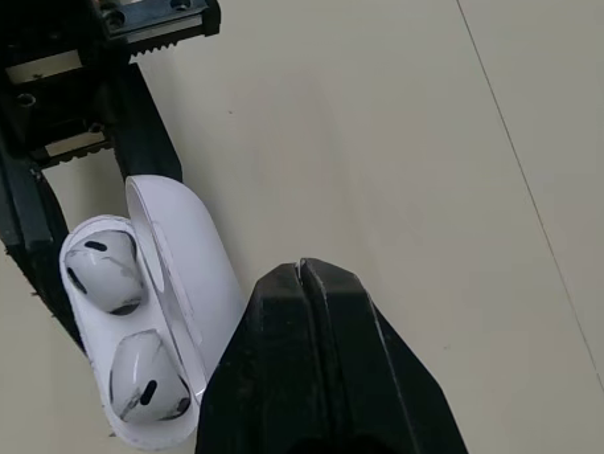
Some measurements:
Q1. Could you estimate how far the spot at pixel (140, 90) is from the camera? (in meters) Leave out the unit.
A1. 0.145

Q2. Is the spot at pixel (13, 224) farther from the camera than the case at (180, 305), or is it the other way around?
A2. spot at pixel (13, 224)

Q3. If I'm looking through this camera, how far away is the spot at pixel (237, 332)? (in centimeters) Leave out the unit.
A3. 7.4

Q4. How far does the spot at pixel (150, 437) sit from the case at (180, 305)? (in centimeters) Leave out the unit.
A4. 2.6

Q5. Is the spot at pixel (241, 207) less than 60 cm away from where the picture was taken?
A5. yes

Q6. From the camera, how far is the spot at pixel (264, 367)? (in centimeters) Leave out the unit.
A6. 6.5

